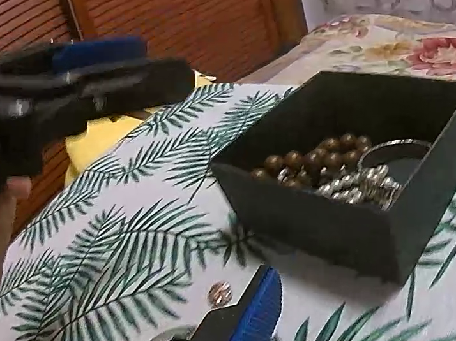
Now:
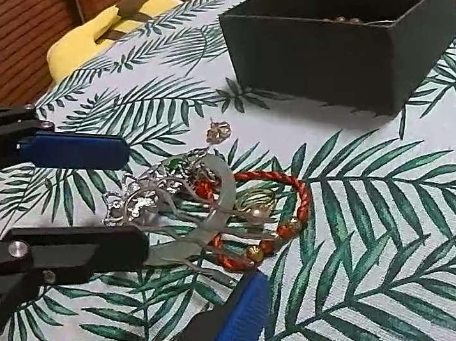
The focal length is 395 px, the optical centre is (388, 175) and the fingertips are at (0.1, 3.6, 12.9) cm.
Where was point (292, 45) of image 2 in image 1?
[287, 209]
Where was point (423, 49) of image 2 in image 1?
[434, 200]
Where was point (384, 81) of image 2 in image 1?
[387, 257]
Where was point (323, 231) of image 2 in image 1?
out of view
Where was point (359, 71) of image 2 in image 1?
[359, 244]
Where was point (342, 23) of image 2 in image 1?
[335, 200]
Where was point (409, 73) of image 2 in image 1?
[418, 230]
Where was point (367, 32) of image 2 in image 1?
[363, 213]
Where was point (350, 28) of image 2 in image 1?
[346, 206]
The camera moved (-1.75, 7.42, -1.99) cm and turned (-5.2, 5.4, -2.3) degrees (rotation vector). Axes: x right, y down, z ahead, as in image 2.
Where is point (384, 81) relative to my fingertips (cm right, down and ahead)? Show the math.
Match in image 1: (387, 257)
Lens distortion: small
Corrected for the turn = (387, 257) rotated by (5.2, -5.4, 2.3) degrees = (347, 220)
Shift in y = 220 - 81 = 139 px
Pixels from centre = 220 - 175 = 45 px
Depth = (focal length * move down - pixels from centre * move ahead) / shift = (395 * 7.42 - 45 * (-1.99)) / 139 = (2930.9 - (-89.55)) / 139 = 3020.45 / 139 = 21.7 cm
Right of the camera = (x - centre x) * depth / focal length = (384 - 388) * 21.7 / 395 = -0.2 cm
Down from the camera = (y - centre y) * depth / focal length = (81 - 175) * 21.7 / 395 = -5.2 cm
Offset = (right, down, depth) - fingertips = (-0.2, -5.2, 21.7) - (0.1, 3.6, 12.9) = (-0.3, -8.8, 8.8) cm
Between the fingers? no
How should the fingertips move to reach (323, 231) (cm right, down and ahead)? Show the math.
Match in image 1: out of view, so can't triangulate
Estimated depth ~ 17.1 cm
Right of the camera = (x - centre x) * depth / focal length = (323 - 388) * 17.1 / 395 = -2.8 cm
Down from the camera = (y - centre y) * depth / focal length = (231 - 175) * 17.1 / 395 = 2.4 cm
Offset = (right, down, depth) - fingertips = (-2.8, 2.4, 17.1) - (0.1, 3.6, 12.9) = (-2.9, -1.2, 4.2) cm
Between the fingers? no
